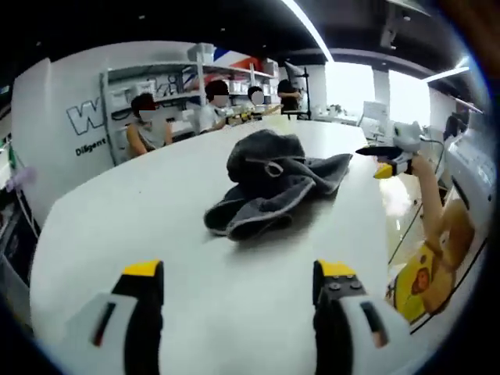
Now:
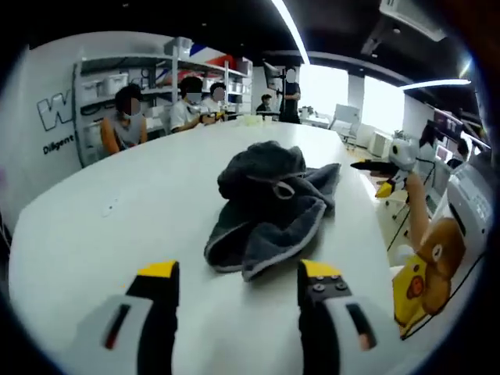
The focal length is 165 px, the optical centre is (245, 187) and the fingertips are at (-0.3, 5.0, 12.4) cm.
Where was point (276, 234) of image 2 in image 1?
[262, 203]
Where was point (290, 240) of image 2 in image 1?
[272, 207]
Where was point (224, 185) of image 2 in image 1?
[232, 170]
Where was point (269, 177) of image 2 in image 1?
[262, 158]
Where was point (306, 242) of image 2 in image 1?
[286, 209]
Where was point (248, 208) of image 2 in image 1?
[250, 188]
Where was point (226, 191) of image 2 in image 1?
[233, 175]
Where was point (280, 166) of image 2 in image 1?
[272, 149]
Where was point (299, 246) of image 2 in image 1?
[279, 212]
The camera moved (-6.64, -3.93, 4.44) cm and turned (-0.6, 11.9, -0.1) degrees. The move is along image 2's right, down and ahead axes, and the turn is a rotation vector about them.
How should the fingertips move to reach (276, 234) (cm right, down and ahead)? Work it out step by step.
Match in image 1: (262, 203)
Lens distortion: small
Without the rotation = (262, 203) rotated by (0.6, -11.9, 0.1) degrees = (228, 201)
Parallax in x = 228 - 276 = -48 px
Pixels from centre = 228 - 245 = -17 px
Depth = (focal length * move right - pixels from centre * move ahead) / parallax = (165 * (-6.64) - (-17) * 4.44) / (-48) = (-1095.6 - (-75.48)) / (-48) = -1020.12 / (-48) = 21.3 cm
Right of the camera ≈ 4.1 cm
Down from the camera ≈ 6.3 cm
From the fingertips = (right, down, depth) - fingertips = (4.1, 6.3, 21.3) - (-0.3, 5.0, 12.4) = (4.4, 1.3, 8.9) cm
Is that point where the fingertips would close? no
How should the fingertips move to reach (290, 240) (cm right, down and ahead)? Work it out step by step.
Match in image 1: (272, 207)
Lens distortion: small
Without the rotation = (272, 207) rotated by (0.6, -11.9, 0.1) degrees = (237, 205)
Parallax in x = 237 - 290 = -53 px
Pixels from centre = 237 - 245 = -8 px
Depth = (focal length * move right - pixels from centre * move ahead) / parallax = (165 * (-6.64) - (-8) * 4.44) / (-53) = (-1095.6 - (-35.52)) / (-53) = -1060.08 / (-53) = 20.0 cm
Right of the camera ≈ 5.8 cm
Down from the camera ≈ 6.8 cm
From the fingertips = (right, down, depth) - fingertips = (5.8, 6.8, 20.0) - (-0.3, 5.0, 12.4) = (6.1, 1.8, 7.6) cm
Is that point where the fingertips would close? no
